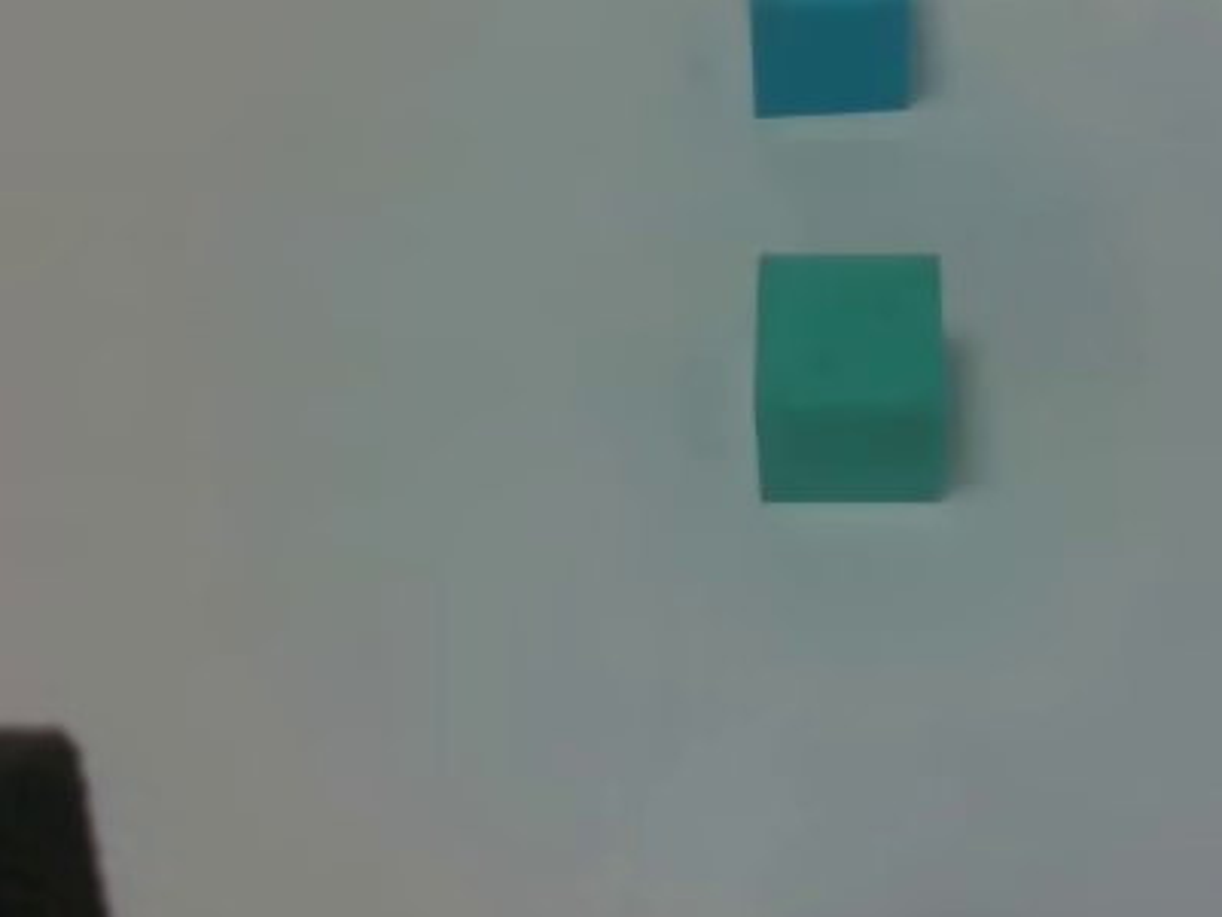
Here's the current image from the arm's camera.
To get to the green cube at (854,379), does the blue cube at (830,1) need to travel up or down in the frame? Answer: Down
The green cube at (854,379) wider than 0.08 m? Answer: No
